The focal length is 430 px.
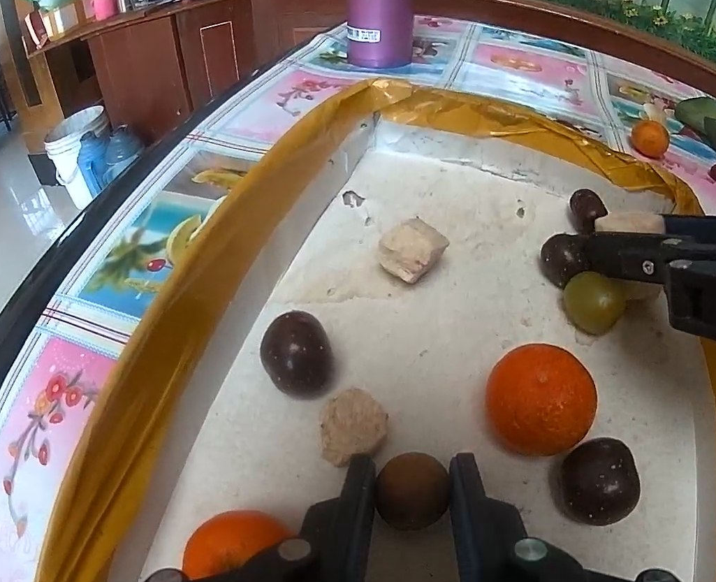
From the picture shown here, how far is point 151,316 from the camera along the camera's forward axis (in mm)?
109

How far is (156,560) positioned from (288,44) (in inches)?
54.93

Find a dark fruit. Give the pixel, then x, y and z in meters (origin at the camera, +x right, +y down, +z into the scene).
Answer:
(598, 481), at (0.067, 0.052, 0.098)

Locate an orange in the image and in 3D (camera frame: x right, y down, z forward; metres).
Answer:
[541,399], at (0.051, 0.030, 0.110)

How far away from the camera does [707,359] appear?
0.130m

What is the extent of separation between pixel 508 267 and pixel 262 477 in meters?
0.132

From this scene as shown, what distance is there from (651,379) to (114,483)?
0.191 m

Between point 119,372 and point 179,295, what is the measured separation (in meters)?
0.030

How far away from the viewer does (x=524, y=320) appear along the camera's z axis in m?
0.162

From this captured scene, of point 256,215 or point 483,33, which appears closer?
point 256,215

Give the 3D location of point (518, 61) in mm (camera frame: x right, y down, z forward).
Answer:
(160, -253, 389)

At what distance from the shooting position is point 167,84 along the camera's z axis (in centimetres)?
121.0

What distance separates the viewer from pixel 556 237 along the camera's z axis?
16.8 cm

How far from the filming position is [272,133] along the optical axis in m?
0.273

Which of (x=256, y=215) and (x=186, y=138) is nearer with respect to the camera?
(x=256, y=215)

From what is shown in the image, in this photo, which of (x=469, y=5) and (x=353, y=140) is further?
(x=469, y=5)

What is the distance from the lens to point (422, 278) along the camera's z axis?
17.7 cm

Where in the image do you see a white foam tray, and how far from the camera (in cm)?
(487, 211), 20.5 cm

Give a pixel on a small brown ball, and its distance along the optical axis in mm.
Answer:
(411, 492), 101 mm

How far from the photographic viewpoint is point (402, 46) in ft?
1.174

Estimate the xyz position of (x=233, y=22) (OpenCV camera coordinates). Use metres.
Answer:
(-0.410, -0.858, 1.124)
